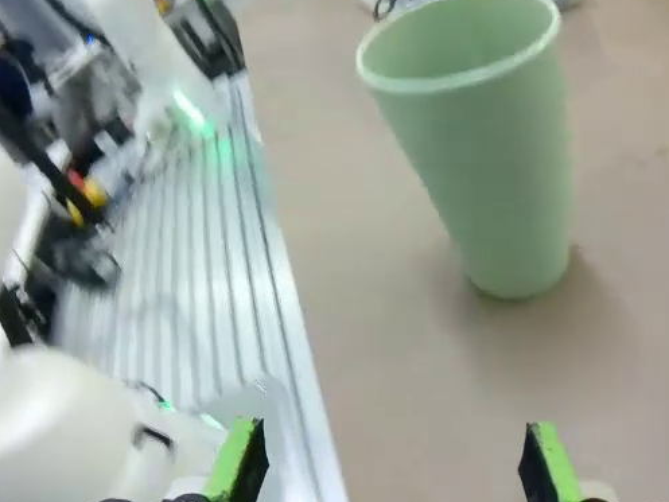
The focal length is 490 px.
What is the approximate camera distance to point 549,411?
226 mm

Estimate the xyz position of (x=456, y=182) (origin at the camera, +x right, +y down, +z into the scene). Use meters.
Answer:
(0.053, -0.030, 0.205)

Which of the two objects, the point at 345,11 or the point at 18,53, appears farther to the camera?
the point at 18,53

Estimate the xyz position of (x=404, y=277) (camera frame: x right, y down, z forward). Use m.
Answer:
(0.047, 0.018, 0.324)

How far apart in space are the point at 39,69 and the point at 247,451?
2882 millimetres

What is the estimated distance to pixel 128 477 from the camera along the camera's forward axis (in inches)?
10.61

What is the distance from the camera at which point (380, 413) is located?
270 mm

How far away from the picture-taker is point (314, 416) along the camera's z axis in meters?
0.43

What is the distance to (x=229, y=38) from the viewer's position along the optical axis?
7.503 ft

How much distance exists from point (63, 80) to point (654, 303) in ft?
8.90

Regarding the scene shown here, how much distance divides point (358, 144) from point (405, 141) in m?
0.24

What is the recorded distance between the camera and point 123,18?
739mm

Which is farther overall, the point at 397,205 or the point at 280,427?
the point at 280,427

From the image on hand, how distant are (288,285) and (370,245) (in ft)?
0.68

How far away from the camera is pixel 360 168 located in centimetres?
42.1

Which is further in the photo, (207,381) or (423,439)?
(207,381)

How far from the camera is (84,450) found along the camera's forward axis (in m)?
0.24
